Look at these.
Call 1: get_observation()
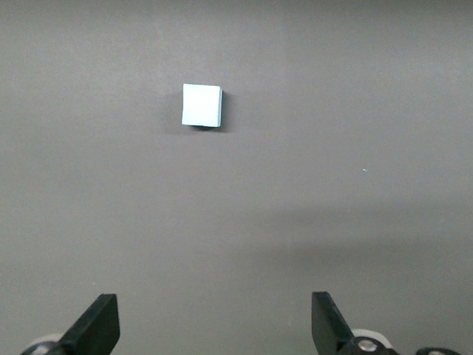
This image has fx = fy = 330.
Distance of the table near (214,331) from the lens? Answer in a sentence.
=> The image puts the table near (214,331) at a depth of 63.9 cm.
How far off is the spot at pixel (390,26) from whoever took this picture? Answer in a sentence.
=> The distance from the camera to the spot at pixel (390,26) comes out to 55.3 cm.
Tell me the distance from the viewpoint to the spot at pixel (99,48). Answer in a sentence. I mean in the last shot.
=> Looking through the camera, the spot at pixel (99,48) is about 56.7 cm away.
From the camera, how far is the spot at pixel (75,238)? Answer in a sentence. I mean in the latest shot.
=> The camera is separated from the spot at pixel (75,238) by 61.7 cm.
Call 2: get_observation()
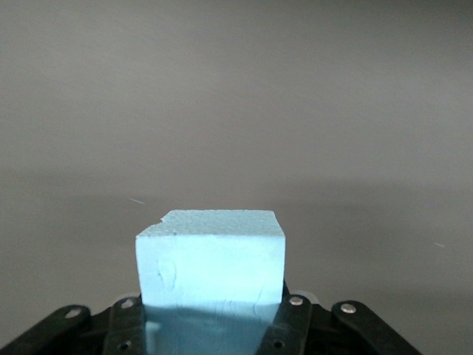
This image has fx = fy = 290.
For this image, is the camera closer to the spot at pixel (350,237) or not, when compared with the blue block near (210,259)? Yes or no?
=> no
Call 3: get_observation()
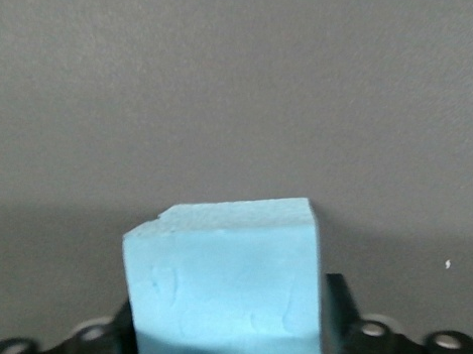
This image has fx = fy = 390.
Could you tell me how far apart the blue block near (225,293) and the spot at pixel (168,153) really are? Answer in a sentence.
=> The distance separating the blue block near (225,293) and the spot at pixel (168,153) is roughly 7.3 cm.
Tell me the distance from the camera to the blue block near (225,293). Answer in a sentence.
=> From the viewpoint of this photo, the blue block near (225,293) is 12.3 cm away.
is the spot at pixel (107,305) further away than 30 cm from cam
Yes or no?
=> no
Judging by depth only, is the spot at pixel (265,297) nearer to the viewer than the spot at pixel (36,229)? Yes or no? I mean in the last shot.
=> yes
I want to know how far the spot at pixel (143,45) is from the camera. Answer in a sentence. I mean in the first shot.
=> The distance from the camera to the spot at pixel (143,45) is 56.5 cm.
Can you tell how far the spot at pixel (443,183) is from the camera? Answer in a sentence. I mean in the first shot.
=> The spot at pixel (443,183) lies at roughly 58.9 cm from the camera.
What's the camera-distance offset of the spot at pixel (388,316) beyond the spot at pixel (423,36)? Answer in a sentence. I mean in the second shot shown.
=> The depth offset of the spot at pixel (388,316) relative to the spot at pixel (423,36) is 8.1 cm.
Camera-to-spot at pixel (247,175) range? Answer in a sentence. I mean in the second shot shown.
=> The spot at pixel (247,175) appears at a camera distance of 38.4 cm.
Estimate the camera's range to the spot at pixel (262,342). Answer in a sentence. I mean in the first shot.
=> The distance from the camera to the spot at pixel (262,342) is 64.0 cm.
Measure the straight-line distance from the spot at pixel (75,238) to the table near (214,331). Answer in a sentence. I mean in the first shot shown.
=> As the crow flies, the spot at pixel (75,238) to the table near (214,331) is 32.1 cm.
